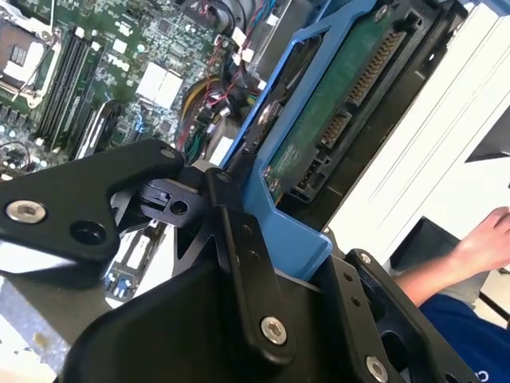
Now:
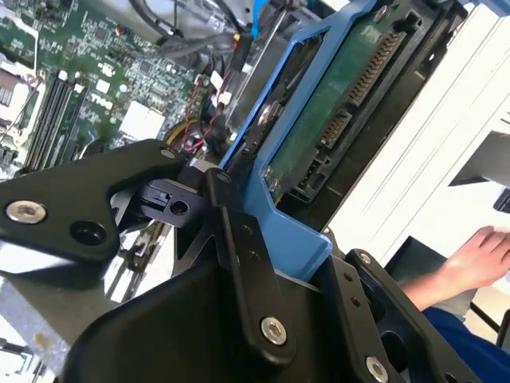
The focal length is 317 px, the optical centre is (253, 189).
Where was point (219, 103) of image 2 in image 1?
[241, 60]
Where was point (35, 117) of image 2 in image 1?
[50, 78]
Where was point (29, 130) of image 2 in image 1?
[44, 92]
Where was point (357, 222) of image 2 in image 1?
[373, 196]
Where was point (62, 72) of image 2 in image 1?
[79, 28]
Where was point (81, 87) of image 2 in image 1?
[98, 45]
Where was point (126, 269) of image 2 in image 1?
[141, 238]
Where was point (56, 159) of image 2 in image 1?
[70, 122]
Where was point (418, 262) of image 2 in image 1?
[430, 245]
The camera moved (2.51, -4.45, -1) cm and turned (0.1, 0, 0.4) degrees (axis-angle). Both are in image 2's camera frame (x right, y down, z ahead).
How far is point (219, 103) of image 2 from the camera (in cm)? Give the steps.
Match in image 1: (241, 60)
Lens distortion: small
Corrected for the turn = (241, 60) rotated by (-0.1, 0, -0.4) degrees = (240, 61)
Parallax in y = 61 − 103 = -42 px
Pixels from centre = 61 − 189 = -128 px
Depth = (focal length × move down − pixels from centre × move ahead) / parallax = (317 × (-4.45) − (-128) × (-1)) / (-42) = (-1410.65 − 128) / (-42) = -1538.65 / (-42) = 36.6 cm
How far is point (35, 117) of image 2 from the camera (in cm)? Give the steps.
Match in image 1: (50, 78)
Lens distortion: small
Corrected for the turn = (50, 78) rotated by (-0.1, 0, -0.4) degrees = (49, 80)
Parallax in y = 80 − 117 = -37 px
Pixels from centre = 80 − 189 = -109 px
Depth = (focal length × move down − pixels from centre × move ahead) / parallax = (317 × (-4.45) − (-109) × (-1)) / (-37) = (-1410.65 − 109) / (-37) = -1519.65 / (-37) = 41.1 cm
